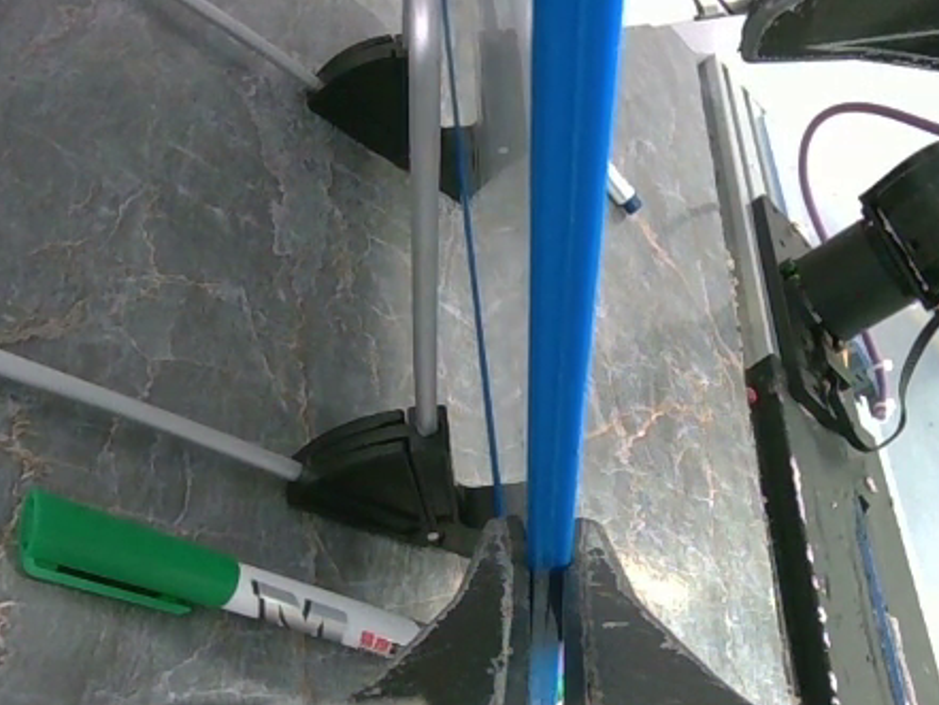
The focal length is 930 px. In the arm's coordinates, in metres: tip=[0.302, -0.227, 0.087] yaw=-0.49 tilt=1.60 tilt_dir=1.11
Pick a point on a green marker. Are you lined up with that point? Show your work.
Green marker: at (88, 550)
Going straight down, the gripper lands at: (284, 700)
Error right in the image ≈ -0.049 m
Error up in the image ≈ 0.010 m
Image right, in the arm's axes = (cos(yaw), sin(yaw)) = (cos(-0.49), sin(-0.49)) = (0.882, -0.471)
Image up, in the arm's axes = (-sin(yaw), cos(yaw)) = (0.471, 0.882)
Move = error right · image right + error up · image up = -0.049 · (0.882, -0.471) + 0.010 · (0.471, 0.882) = (-0.039, 0.032) m
Target = tip + move = (0.302, -0.227) + (-0.039, 0.032) = (0.263, -0.195) m
Length of the move = √((-0.039)² + 0.032²) = 0.050 m
Lined up (within 0.02 m)? 0.050 ≥ 0.02, so no
